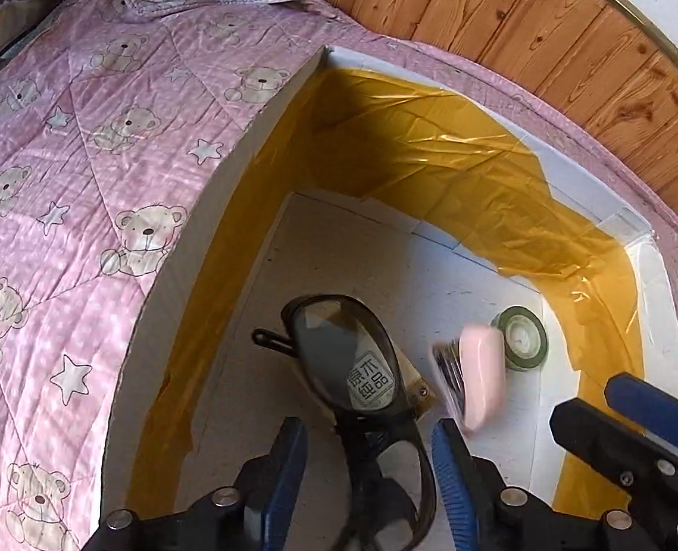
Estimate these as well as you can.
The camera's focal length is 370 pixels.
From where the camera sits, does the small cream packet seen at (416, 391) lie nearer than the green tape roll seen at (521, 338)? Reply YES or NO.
YES

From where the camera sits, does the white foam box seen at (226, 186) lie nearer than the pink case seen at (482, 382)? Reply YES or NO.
YES

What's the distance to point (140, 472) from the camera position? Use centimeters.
9.2 centimeters

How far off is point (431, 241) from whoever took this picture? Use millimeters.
265 millimeters

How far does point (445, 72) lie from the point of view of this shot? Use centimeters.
40.3 centimeters

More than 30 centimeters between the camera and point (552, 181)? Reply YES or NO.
NO

